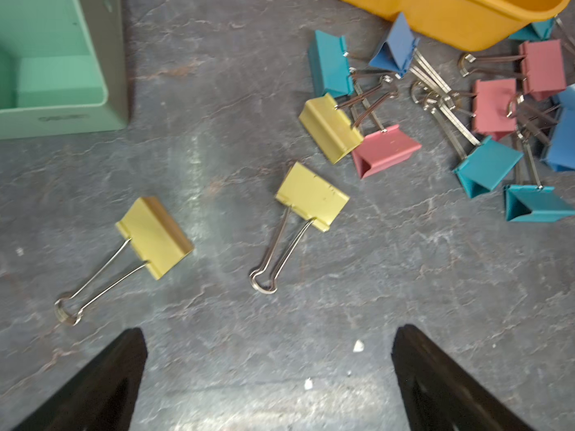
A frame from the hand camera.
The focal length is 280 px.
Determine whether the blue clip seen at column 328, row 58 is within 100 mm of the end-effector fingertips.
A. Yes B. No
B
Give the lateral move that would center the gripper on the teal binder clip seen at column 535, row 205.
A. right 246 mm B. left 246 mm
A
Estimate how far from the lens the teal binder clip seen at column 535, row 205 is.
A. 1211 mm B. 253 mm C. 554 mm D. 2647 mm
B
